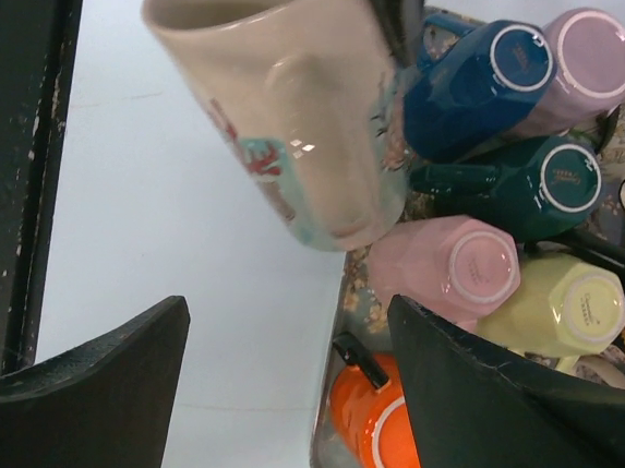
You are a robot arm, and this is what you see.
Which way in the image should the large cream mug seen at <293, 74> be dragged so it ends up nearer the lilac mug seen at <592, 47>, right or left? Right
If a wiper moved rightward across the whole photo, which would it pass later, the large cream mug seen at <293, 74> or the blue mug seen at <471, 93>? The blue mug
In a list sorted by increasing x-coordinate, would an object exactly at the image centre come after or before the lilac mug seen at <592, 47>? Before
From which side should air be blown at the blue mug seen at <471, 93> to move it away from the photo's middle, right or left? Left
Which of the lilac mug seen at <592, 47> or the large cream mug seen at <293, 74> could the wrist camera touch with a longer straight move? The lilac mug
